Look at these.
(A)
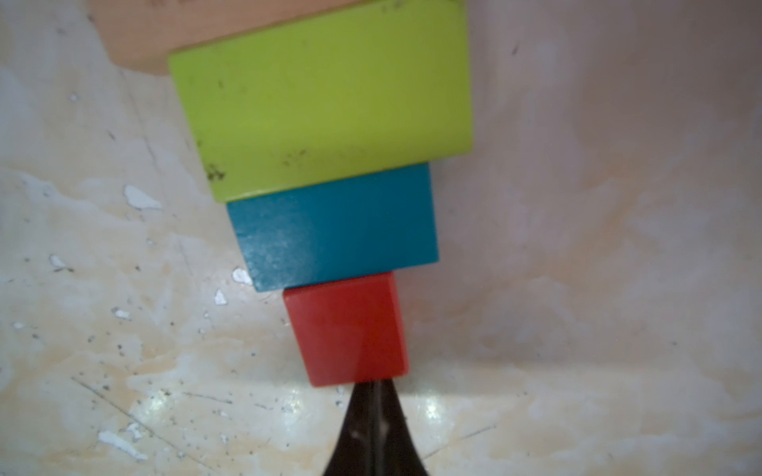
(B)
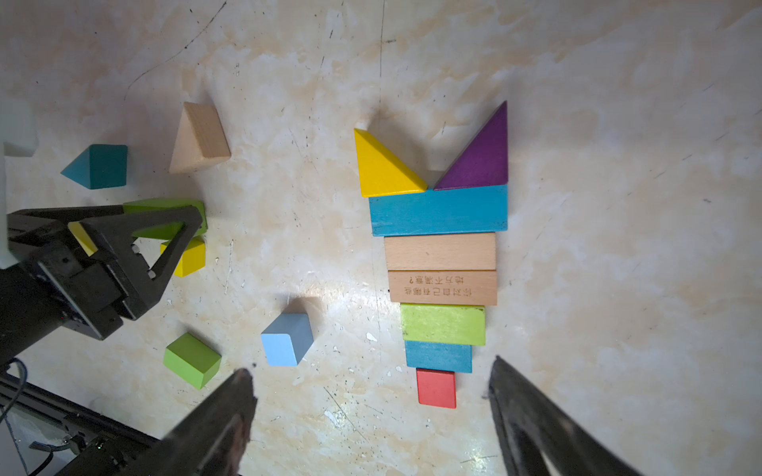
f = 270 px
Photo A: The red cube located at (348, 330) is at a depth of 2.9 inches.
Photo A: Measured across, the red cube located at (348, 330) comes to 1.2 inches.
